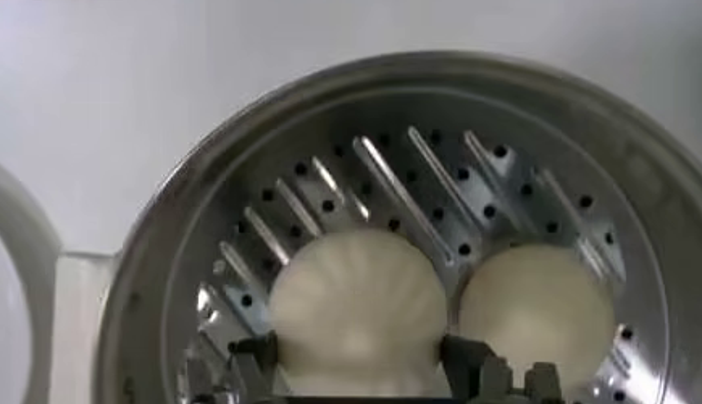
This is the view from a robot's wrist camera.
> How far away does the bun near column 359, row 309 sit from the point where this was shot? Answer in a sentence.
The bun near column 359, row 309 lies at roughly 8.9 inches from the camera.
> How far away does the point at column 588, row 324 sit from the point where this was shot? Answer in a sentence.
The point at column 588, row 324 lies at roughly 9.9 inches from the camera.
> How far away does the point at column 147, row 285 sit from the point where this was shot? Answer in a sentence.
The point at column 147, row 285 lies at roughly 10.4 inches from the camera.
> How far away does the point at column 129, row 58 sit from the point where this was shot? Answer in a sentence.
The point at column 129, row 58 lies at roughly 17.0 inches from the camera.
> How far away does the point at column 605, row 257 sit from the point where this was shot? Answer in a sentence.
The point at column 605, row 257 lies at roughly 11.5 inches from the camera.
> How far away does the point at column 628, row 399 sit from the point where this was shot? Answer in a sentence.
The point at column 628, row 399 lies at roughly 11.6 inches from the camera.
